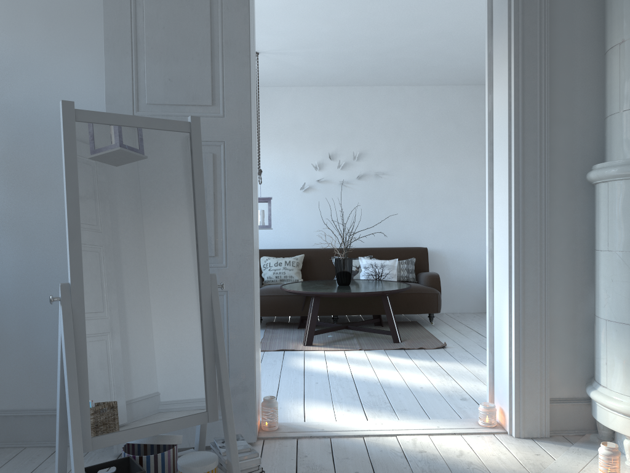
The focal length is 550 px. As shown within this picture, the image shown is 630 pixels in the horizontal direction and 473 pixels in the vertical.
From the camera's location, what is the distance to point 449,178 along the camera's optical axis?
6.74 meters

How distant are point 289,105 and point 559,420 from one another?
194 inches

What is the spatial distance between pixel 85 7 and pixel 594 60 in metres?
2.55

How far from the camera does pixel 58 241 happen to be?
2.72 m

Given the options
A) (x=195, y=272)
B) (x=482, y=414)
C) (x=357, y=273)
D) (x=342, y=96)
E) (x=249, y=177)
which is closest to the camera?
(x=195, y=272)

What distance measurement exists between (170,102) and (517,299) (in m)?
1.94

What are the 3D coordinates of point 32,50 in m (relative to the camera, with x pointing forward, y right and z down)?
(2.69, -1.39, -0.97)

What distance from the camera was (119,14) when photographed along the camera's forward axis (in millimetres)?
2511

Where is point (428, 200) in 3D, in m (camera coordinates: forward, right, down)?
(6.74, 1.40, -0.57)

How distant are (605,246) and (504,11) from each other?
128 cm

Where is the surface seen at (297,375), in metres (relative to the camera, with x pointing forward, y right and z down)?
(3.96, -0.13, 0.94)

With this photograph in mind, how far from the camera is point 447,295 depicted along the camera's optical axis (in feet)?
22.2

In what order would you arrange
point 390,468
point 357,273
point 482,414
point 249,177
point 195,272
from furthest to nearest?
point 357,273, point 482,414, point 249,177, point 390,468, point 195,272

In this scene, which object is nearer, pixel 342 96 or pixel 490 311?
pixel 490 311

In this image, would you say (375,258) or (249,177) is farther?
(375,258)

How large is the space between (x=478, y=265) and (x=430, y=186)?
115 cm

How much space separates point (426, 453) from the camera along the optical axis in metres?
2.56

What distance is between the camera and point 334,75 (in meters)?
6.21

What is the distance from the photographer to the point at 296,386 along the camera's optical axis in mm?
3702

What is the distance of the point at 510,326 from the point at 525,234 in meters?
0.47

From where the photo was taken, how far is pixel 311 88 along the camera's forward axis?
6667 millimetres

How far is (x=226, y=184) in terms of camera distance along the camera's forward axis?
8.59 feet

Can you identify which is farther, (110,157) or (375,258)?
(375,258)
